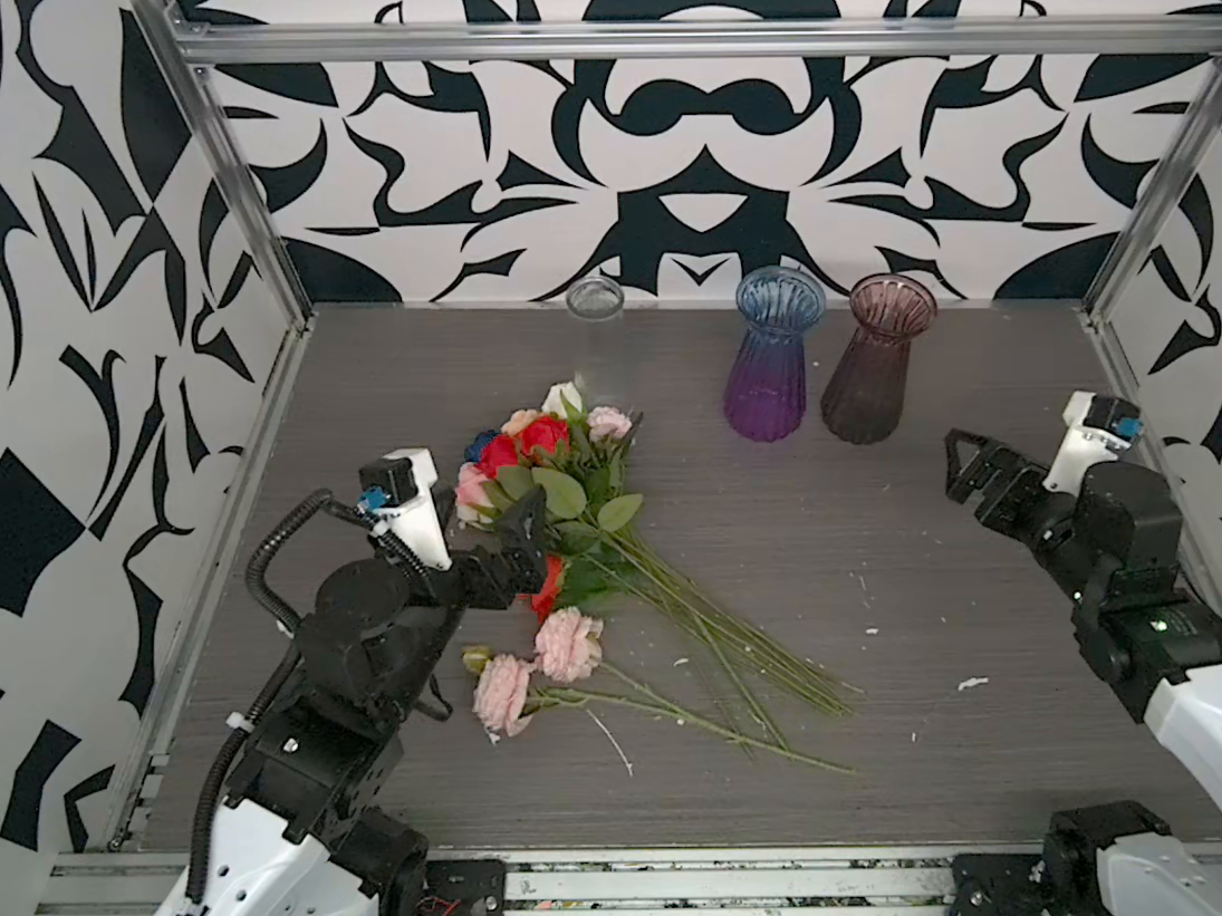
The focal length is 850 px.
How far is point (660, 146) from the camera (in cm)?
110.0
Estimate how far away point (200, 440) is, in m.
1.04
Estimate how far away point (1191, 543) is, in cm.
104.8
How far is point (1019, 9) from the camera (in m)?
0.96
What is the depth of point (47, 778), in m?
0.78
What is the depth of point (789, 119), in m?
1.06
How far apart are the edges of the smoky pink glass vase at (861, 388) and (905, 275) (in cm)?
14.2
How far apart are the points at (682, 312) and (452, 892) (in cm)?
78.9
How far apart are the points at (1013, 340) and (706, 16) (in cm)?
64.9
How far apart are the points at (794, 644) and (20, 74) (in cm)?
91.6
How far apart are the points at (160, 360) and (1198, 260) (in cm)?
125.9
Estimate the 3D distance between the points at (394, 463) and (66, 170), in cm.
48.9
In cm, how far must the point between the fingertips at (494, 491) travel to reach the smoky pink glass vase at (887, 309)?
52.1
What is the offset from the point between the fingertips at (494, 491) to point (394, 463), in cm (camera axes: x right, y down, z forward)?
-5.1, -3.4, -11.4
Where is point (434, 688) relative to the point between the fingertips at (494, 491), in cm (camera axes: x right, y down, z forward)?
-3.4, 14.9, -6.6
